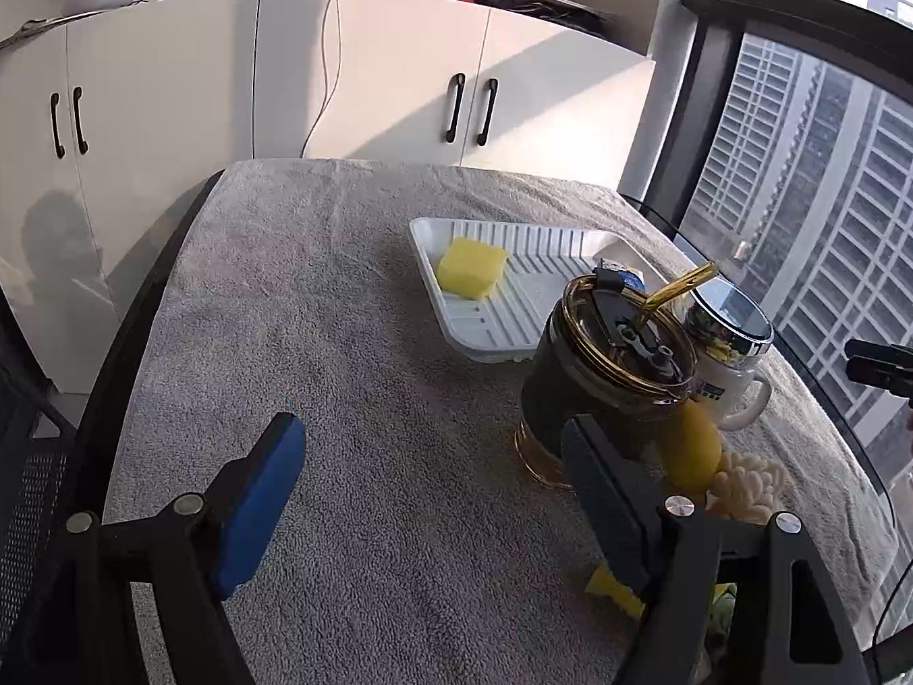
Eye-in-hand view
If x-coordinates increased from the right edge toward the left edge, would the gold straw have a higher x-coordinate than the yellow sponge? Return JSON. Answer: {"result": "no"}
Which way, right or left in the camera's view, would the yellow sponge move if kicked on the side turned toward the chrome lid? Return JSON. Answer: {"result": "left"}
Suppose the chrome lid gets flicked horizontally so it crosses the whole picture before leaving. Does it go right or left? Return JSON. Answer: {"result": "left"}
